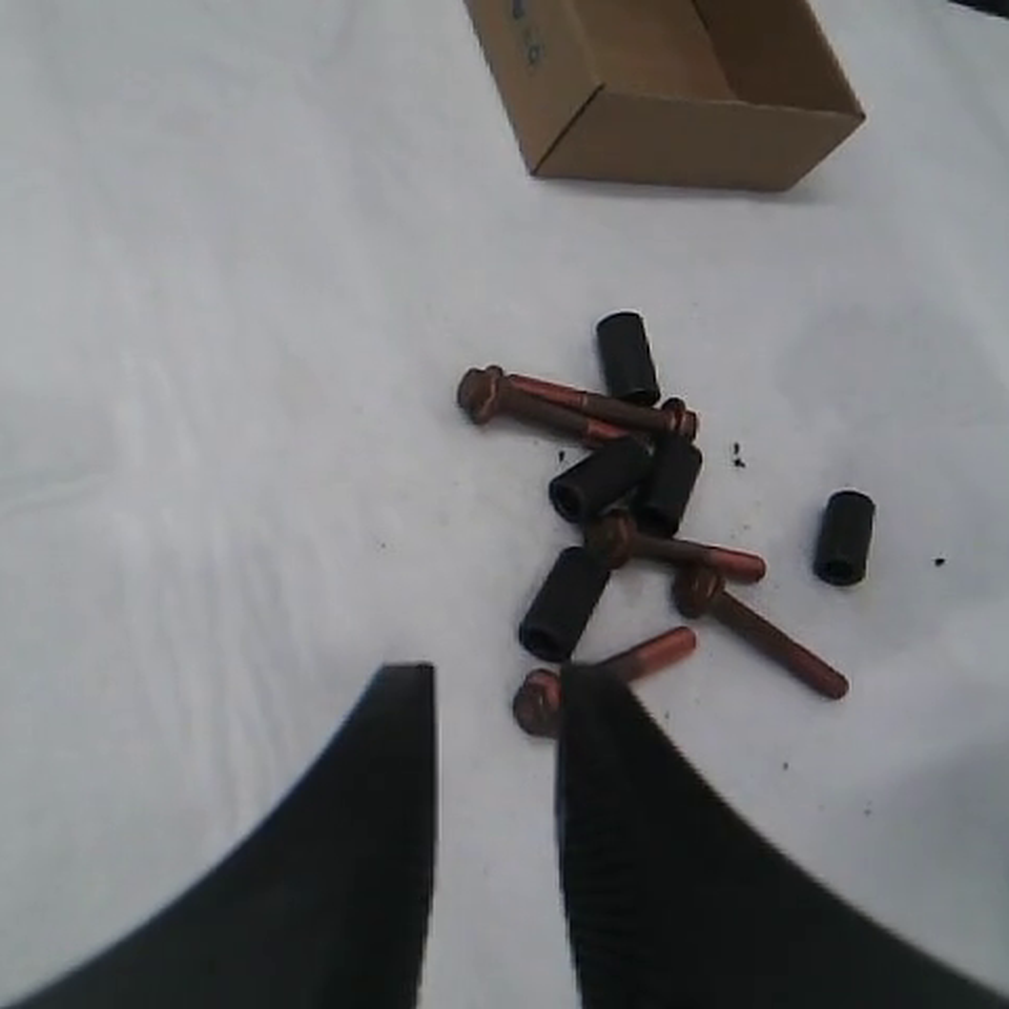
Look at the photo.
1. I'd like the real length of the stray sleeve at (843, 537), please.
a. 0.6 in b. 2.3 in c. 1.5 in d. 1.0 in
c
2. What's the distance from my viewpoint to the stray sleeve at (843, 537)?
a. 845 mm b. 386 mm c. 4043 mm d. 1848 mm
b
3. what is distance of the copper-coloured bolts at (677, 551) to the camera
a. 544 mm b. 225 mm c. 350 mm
c
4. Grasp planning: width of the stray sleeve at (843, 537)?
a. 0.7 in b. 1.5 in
a
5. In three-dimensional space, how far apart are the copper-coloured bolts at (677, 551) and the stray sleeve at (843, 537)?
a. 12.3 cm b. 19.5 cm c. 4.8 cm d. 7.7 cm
d
